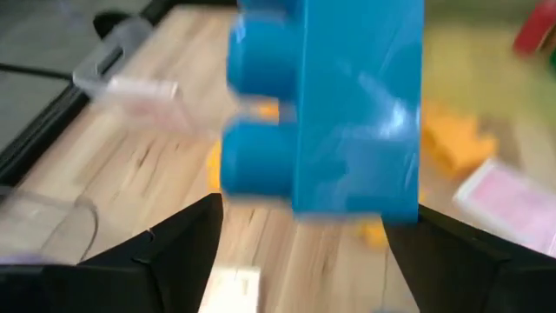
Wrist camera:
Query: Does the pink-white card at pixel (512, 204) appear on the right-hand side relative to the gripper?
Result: yes
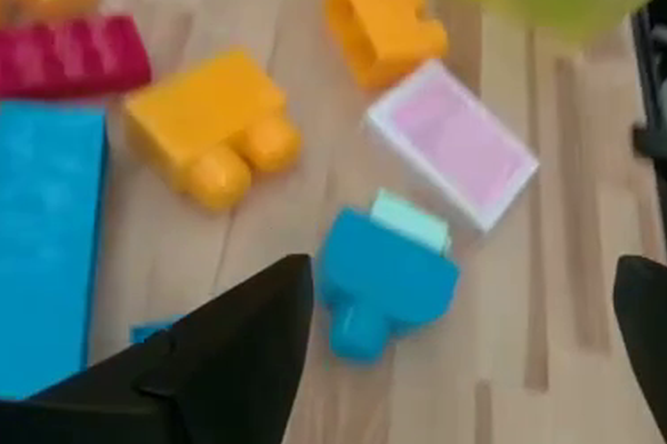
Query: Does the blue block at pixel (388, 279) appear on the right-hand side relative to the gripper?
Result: no
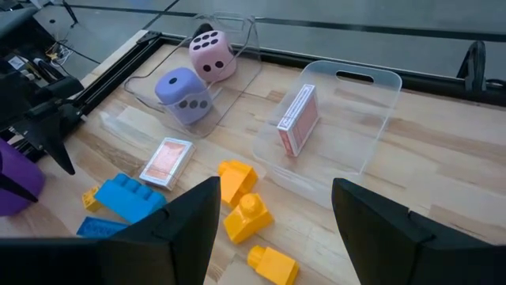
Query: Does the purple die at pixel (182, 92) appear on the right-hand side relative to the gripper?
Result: no
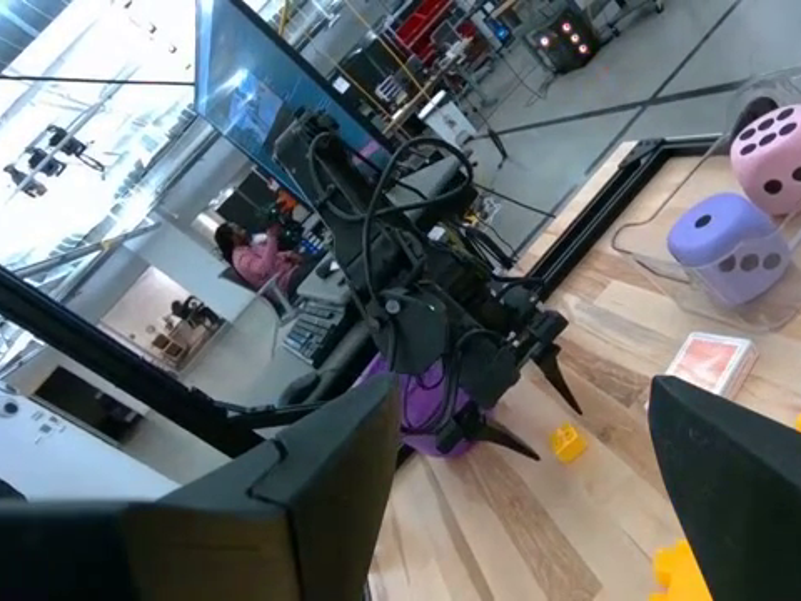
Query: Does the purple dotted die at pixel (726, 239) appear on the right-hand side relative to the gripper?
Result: yes
